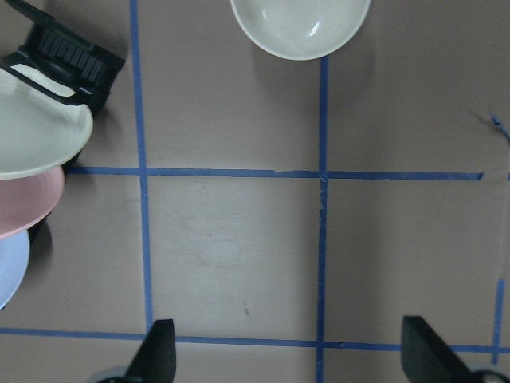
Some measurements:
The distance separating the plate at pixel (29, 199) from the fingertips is fifteen inches.
